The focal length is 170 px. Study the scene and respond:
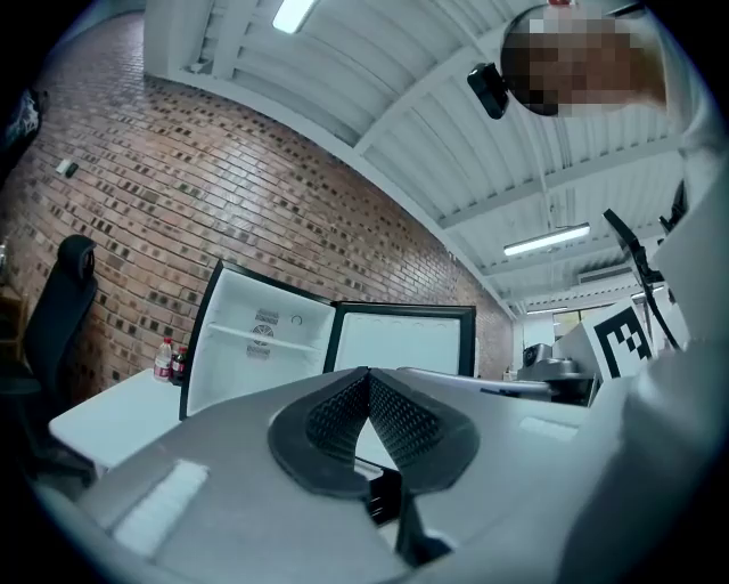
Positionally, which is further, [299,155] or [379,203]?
[379,203]

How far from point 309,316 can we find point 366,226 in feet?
2.80

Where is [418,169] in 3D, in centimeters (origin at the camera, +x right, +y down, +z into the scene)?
(55.9, -126.3, 157.8)

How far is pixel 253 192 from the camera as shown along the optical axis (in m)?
0.78

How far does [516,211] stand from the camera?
167.3cm

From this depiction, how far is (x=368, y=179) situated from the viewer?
53.87 inches

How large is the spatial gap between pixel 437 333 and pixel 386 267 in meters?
0.96

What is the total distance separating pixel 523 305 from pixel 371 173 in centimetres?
454.8

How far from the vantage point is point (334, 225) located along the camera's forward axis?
1078mm

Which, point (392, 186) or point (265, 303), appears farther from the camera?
point (392, 186)

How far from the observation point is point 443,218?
2.17 meters

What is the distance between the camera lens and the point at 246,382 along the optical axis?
51.1 centimetres

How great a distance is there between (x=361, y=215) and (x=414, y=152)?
950 millimetres

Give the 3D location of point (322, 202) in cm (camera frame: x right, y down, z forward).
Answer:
(-28.6, -56.6, 105.1)

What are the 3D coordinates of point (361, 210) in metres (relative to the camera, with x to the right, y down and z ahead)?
(-0.035, -0.595, 1.252)

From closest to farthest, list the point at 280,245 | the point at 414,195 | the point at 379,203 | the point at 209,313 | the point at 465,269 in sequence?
the point at 209,313 < the point at 280,245 < the point at 379,203 < the point at 414,195 < the point at 465,269

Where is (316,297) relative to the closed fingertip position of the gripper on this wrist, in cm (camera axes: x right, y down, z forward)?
(-17.1, -2.3, 43.5)

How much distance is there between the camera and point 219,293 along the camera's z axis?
1.268 ft

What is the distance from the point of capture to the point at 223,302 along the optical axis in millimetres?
484

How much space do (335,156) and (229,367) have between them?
5.032ft

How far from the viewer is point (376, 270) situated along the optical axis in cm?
124.2

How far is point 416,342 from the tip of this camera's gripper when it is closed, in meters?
0.33

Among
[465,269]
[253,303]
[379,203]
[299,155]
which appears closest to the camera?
[253,303]

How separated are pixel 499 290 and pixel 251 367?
187.14 inches

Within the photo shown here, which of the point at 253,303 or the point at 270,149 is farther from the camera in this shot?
the point at 270,149

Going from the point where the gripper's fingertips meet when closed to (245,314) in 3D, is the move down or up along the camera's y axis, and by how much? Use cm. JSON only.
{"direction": "down", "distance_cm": 4.5}

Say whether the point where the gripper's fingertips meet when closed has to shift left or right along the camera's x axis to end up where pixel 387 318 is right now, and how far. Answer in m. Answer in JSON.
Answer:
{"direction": "right", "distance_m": 0.052}
